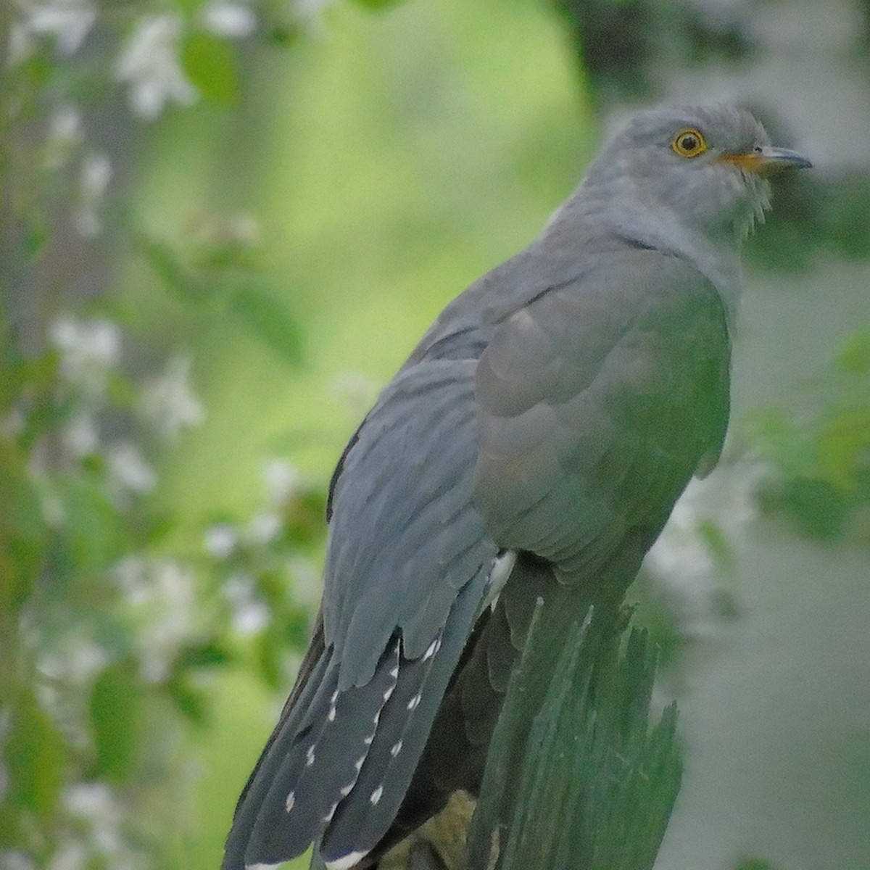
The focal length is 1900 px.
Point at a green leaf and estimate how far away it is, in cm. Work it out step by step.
Location: (35, 758)
Endpoints: (29, 693), (42, 818)
Size in the image = √((42 - 29)² + (818 - 693)²) = 126 px
True size ≈ 4.0 cm
Distance = focal length × true size / size in the image = 1900 × 4.0 / 126 = 60.3 cm
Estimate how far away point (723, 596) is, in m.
0.63
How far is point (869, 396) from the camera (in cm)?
57.9
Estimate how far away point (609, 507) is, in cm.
51.9
